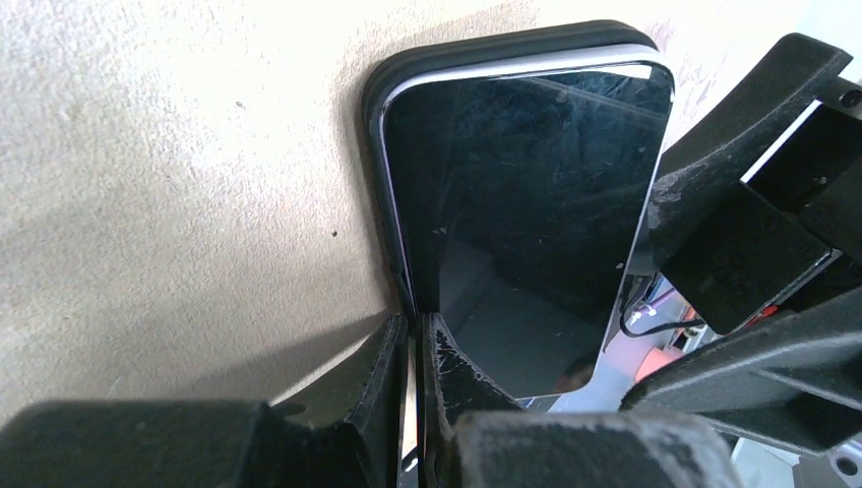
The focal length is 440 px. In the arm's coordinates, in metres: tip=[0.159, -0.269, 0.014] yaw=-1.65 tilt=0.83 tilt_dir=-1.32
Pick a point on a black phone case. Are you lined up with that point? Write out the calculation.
Black phone case: pixel (414, 61)
Where the gripper would land if lowered vertically: (395, 308)
Gap right in the image ~ 0.000 m
Gap up in the image ~ 0.083 m
Image right, in the arm's axes = (cos(yaw), sin(yaw)) = (cos(-1.65), sin(-1.65)) = (-0.079, -0.997)
Image up, in the arm's axes = (-sin(yaw), cos(yaw)) = (0.997, -0.079)
Move = gap right * image right + gap up * image up = 0.000 * (-0.079, -0.997) + 0.083 * (0.997, -0.079) = (0.083, -0.007) m
Target = tip + move = (0.159, -0.269) + (0.083, -0.007) = (0.242, -0.276) m
Length of the move = sqrt(0.083**2 + (-0.007)**2) = 0.083 m
Lined up (within 0.02 m)? 0.083 >= 0.02, so no
